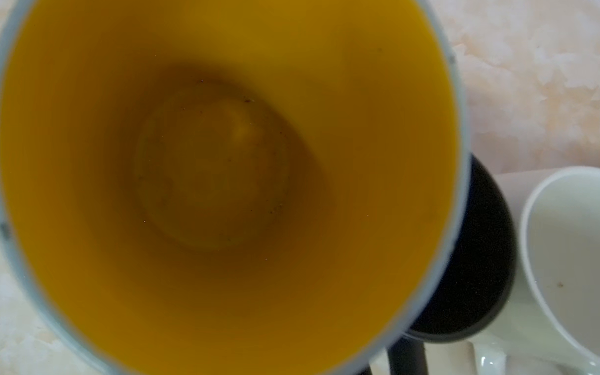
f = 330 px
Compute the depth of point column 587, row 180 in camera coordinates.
19.1 centimeters
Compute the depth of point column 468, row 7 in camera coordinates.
30.8 centimeters
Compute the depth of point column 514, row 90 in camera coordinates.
30.2 centimeters
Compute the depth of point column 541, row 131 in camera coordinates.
30.0 centimeters
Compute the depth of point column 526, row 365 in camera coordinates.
26.4 centimeters
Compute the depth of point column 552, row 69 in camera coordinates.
31.4 centimeters
